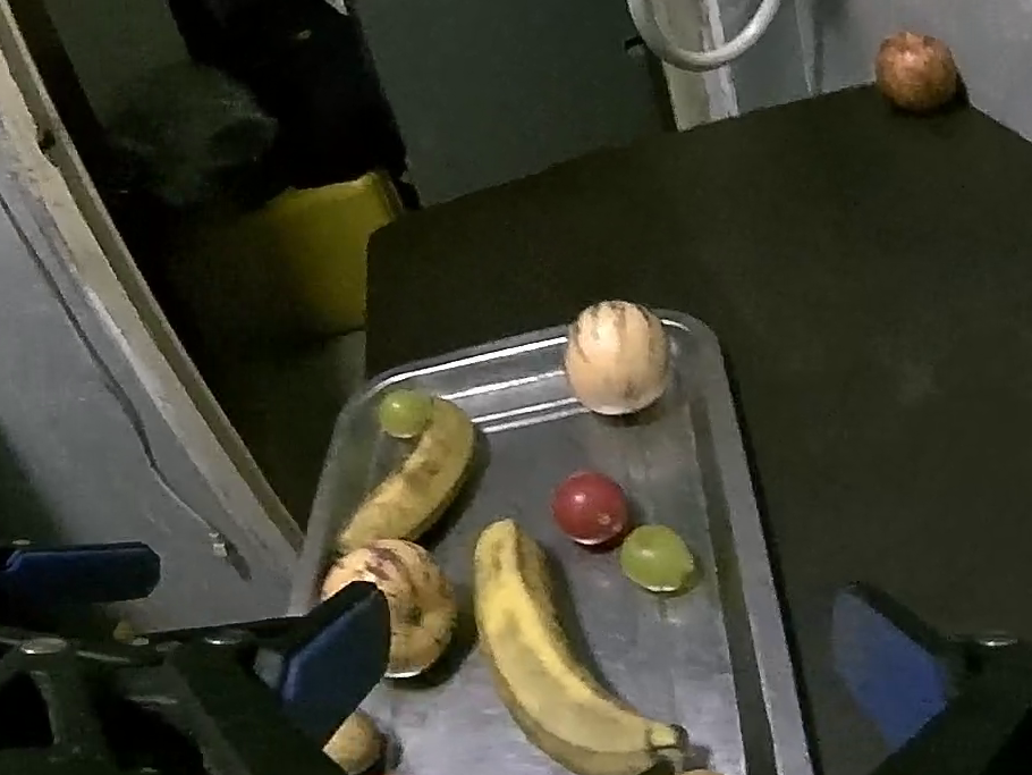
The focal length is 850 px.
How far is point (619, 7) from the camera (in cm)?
121.4
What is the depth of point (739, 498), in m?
0.343
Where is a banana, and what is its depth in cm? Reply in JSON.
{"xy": [555, 698], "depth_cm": 27.0}
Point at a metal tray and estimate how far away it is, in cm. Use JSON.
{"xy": [705, 662], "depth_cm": 30.5}
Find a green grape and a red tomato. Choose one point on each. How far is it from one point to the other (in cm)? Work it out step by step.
Green grape: pixel (656, 554), depth: about 32.5 cm
Red tomato: pixel (586, 503), depth: about 34.6 cm
Difference across the image: about 3.2 cm
Depth difference = 34.6 - 32.5 = 2.1 cm
Straight-line distance = sqrt(difference across the image^2 + depth difference^2) = sqrt(3.2^2 + 2.1^2) = 3.8 cm
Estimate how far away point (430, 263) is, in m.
0.580
